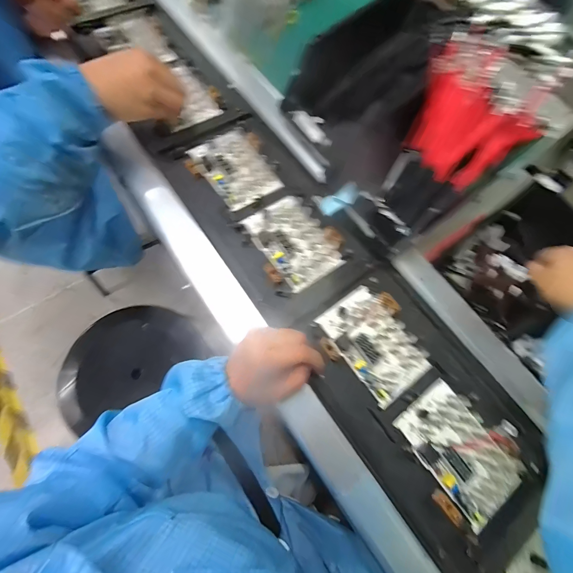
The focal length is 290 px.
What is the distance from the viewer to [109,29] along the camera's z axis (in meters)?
0.547

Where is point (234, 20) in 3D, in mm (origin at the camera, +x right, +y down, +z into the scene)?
(-95, -486, 536)

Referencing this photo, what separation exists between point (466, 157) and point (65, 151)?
20.60 inches

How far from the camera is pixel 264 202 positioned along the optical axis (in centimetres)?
45.7

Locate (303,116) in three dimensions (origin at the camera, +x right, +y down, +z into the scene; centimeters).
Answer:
(2.7, -26.3, 45.3)

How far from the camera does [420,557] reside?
1.036ft

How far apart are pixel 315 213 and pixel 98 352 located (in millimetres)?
568

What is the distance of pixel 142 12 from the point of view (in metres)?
0.568

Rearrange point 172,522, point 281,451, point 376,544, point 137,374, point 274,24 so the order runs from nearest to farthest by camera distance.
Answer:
point 172,522, point 376,544, point 281,451, point 274,24, point 137,374

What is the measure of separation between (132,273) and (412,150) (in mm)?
1065

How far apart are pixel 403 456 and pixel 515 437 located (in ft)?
0.466

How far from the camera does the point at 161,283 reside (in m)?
1.190

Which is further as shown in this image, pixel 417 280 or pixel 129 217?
pixel 129 217

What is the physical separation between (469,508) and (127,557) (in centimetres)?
33.9

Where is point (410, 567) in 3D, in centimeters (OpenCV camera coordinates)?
(13.3, 30.1, 31.4)

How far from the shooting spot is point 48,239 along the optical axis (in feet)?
2.004

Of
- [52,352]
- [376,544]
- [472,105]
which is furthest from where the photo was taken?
[52,352]

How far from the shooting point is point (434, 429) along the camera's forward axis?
13.92 inches

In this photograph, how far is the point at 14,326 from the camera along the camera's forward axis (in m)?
1.013

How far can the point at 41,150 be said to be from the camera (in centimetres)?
35.3

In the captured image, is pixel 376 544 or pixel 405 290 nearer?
pixel 376 544

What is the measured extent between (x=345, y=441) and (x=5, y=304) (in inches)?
53.49

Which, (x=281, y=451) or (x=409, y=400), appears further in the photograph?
(x=281, y=451)
